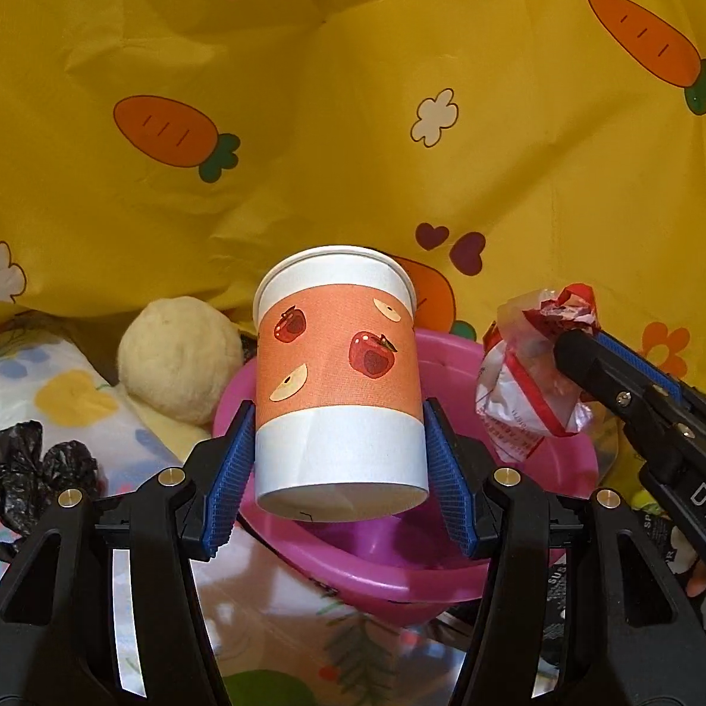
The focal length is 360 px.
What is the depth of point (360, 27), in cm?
34.4
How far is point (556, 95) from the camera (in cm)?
25.6
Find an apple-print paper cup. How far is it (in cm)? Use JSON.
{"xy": [339, 411], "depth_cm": 9.3}
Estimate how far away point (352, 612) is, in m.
0.150
